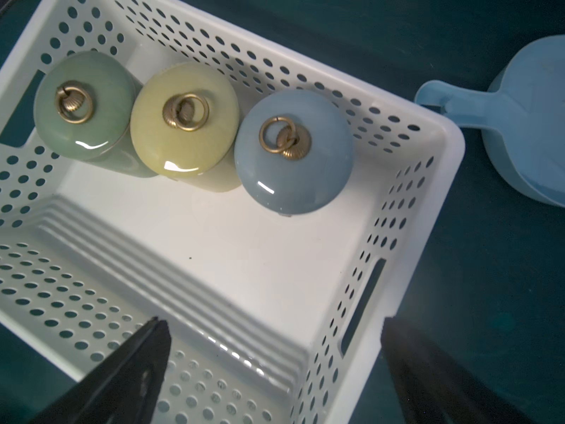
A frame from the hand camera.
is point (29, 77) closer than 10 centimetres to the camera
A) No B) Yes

A

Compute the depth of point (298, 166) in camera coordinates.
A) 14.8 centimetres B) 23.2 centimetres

A

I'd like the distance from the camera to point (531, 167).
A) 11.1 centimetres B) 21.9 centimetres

B

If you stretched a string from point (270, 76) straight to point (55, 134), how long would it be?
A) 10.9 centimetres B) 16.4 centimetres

B

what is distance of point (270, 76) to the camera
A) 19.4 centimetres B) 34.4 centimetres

A

